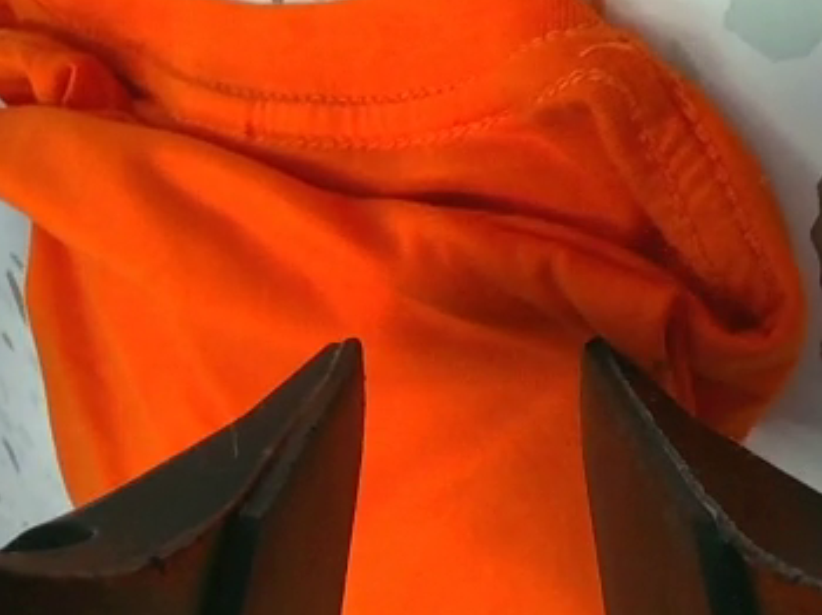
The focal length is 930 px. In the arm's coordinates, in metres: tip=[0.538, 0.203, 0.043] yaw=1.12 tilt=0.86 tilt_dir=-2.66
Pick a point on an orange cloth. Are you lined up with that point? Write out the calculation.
Orange cloth: at (447, 170)
Going straight down, the gripper lands at: (524, 326)
Error right in the picture: about -0.020 m
Error up in the picture: about 0.024 m
Picture right, in the arm's axes = (cos(yaw), sin(yaw)) = (cos(1.12), sin(1.12)) = (0.436, 0.900)
Picture up, in the arm's axes = (-sin(yaw), cos(yaw)) = (-0.900, 0.436)
Move = error right * picture right + error up * picture up = -0.020 * (0.436, 0.900) + 0.024 * (-0.900, 0.436) = (-0.030, -0.008) m
Goal = tip + move = (0.538, 0.203) + (-0.030, -0.008) = (0.508, 0.195) m
Length of the move = sqrt((-0.030)^2 + (-0.008)^2) = 0.031 m
Lined up (within 0.02 m)? 0.031 >= 0.02, so no
